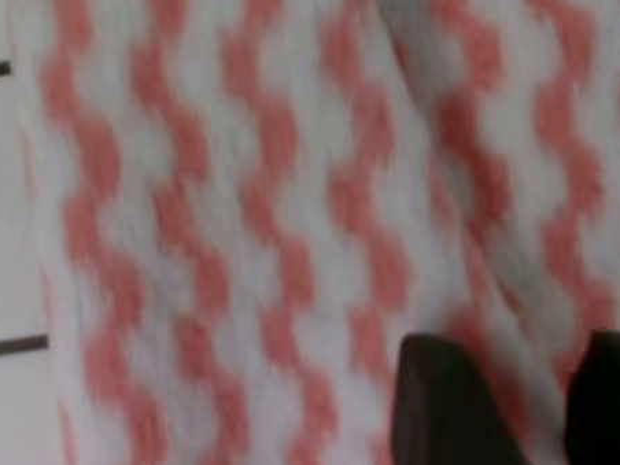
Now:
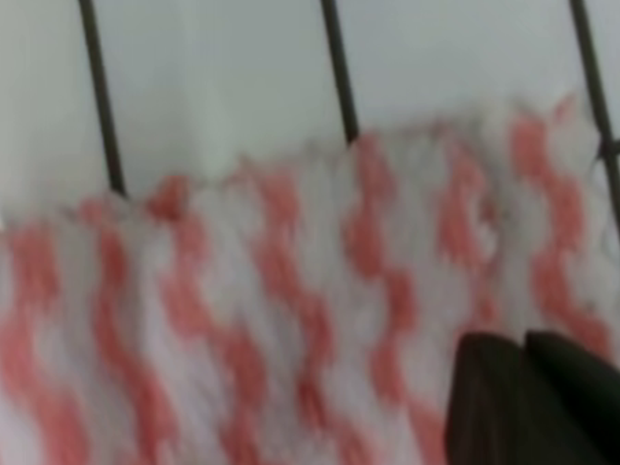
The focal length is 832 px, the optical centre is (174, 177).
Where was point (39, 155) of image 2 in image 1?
out of view
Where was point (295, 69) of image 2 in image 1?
out of view
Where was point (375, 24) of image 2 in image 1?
out of view
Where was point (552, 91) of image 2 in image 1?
out of view
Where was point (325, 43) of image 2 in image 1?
out of view
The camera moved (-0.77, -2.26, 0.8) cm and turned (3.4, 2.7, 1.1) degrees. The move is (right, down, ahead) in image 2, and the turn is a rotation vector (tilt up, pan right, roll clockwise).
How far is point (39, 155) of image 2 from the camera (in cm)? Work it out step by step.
In image 1: out of view, so can't triangulate
Estimated depth: about 13.6 cm
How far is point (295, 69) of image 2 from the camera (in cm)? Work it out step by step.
In image 1: out of view, so can't triangulate
Estimated depth: about 13.7 cm
